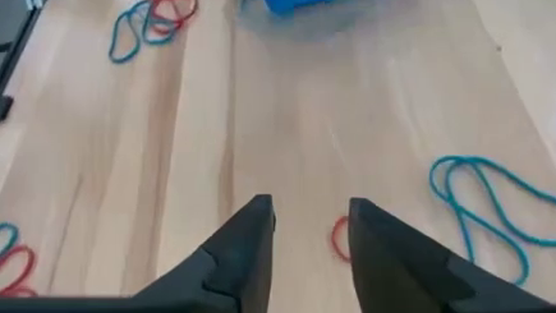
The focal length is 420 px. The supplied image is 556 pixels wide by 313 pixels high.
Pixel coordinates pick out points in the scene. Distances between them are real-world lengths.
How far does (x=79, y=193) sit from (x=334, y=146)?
18.3 centimetres

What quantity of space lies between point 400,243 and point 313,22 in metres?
0.29

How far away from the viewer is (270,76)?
12.42 inches

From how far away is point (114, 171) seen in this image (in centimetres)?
30.0

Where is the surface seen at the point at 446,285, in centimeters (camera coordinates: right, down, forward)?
(2.6, 2.0, 6.4)

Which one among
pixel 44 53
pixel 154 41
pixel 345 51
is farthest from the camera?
pixel 44 53

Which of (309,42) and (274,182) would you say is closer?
(274,182)

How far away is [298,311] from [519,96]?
0.19 m

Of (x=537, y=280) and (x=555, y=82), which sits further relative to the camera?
(x=555, y=82)

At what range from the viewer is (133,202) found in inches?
11.06

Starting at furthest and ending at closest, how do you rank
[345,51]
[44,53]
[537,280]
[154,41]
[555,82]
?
[44,53] > [154,41] > [345,51] > [555,82] > [537,280]

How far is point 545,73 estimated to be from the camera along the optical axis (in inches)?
10.33

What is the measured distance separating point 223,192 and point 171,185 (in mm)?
38

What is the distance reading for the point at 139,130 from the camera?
0.32 m

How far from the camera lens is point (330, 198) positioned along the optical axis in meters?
0.25

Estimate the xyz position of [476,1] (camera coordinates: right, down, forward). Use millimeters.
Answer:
(150, -117, 309)

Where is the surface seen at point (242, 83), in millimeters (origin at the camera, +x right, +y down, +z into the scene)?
(-28, -56, 318)

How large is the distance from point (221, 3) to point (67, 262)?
0.26 metres

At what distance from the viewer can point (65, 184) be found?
0.30 m

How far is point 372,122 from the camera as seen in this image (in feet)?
0.89

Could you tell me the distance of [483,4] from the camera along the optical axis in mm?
306

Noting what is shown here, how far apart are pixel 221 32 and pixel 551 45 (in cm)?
24.9
